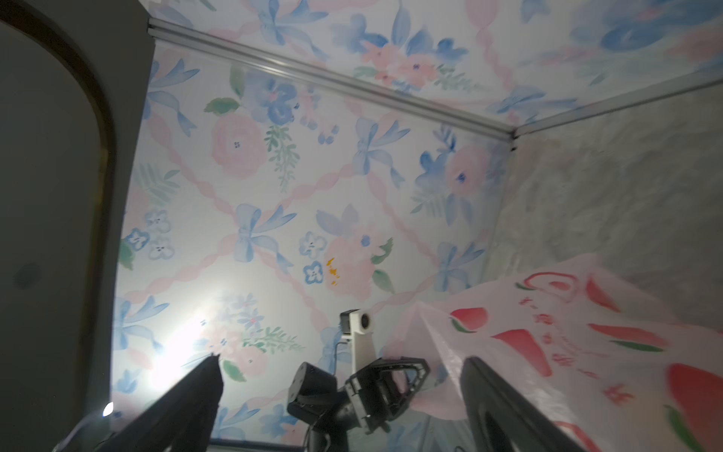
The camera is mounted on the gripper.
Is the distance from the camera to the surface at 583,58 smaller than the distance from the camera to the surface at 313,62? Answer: yes
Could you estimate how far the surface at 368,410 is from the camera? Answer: 33.4 cm
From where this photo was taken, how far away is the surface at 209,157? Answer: 63.6 cm
